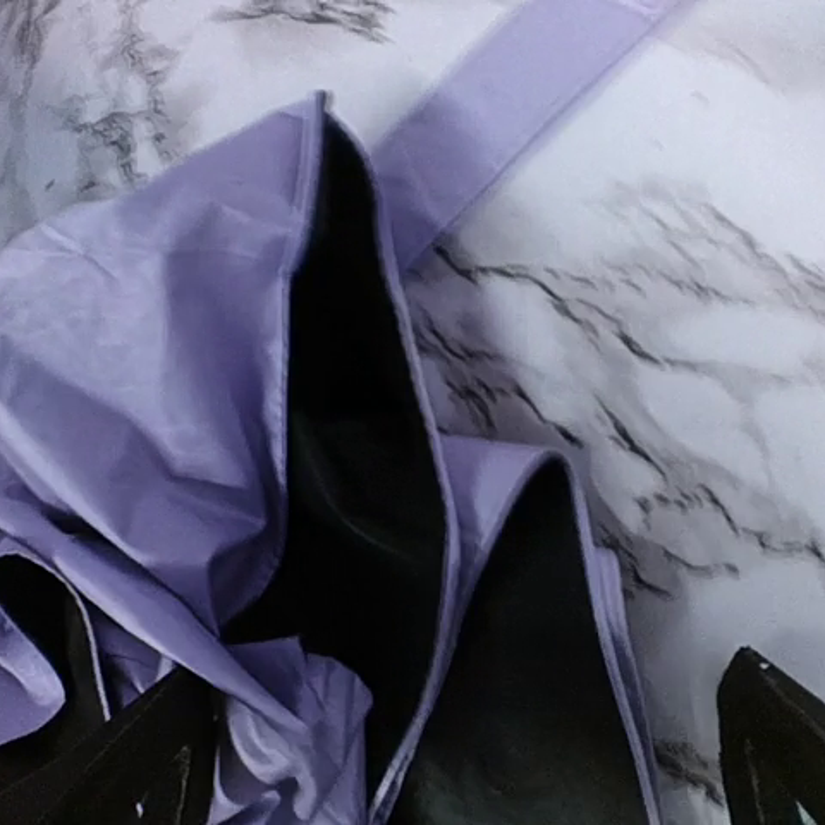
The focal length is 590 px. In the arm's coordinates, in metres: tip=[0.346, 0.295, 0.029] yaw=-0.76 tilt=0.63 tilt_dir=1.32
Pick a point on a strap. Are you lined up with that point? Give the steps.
Strap: pixel (509, 103)
Going straight down, the gripper lands at: (491, 681)
Error right in the picture ≈ 0.007 m
Error up in the picture ≈ 0.118 m
Picture right, in the arm's axes = (cos(yaw), sin(yaw)) = (cos(-0.76), sin(-0.76)) = (0.725, -0.689)
Picture up, in the arm's axes = (-sin(yaw), cos(yaw)) = (0.689, 0.725)
Move = error right × picture right + error up × picture up = 0.007 × (0.725, -0.689) + 0.118 × (0.689, 0.725) = (0.086, 0.081) m
Goal = tip + move = (0.346, 0.295) + (0.086, 0.081) = (0.432, 0.376) m
Distance to move = √(0.086² + 0.081²) = 0.118 m
Lined up (within 0.02 m)? 0.118 ≥ 0.02, so no
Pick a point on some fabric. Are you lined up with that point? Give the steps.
Fabric: pixel (150, 380)
Going straight down, the gripper lands at: (491, 681)
Error right in the picture ≈ -0.047 m
Error up in the picture ≈ 0.057 m
Picture right, in the arm's axes = (cos(yaw), sin(yaw)) = (cos(-0.76), sin(-0.76)) = (0.725, -0.689)
Picture up, in the arm's axes = (-sin(yaw), cos(yaw)) = (0.689, 0.725)
Move = error right × picture right + error up × picture up = -0.047 × (0.725, -0.689) + 0.057 × (0.689, 0.725) = (0.005, 0.074) m
Goal = tip + move = (0.346, 0.295) + (0.005, 0.074) = (0.351, 0.369) m
Distance to move = √(0.005² + 0.074²) = 0.074 m
Lined up (within 0.02 m)? 0.074 ≥ 0.02, so no
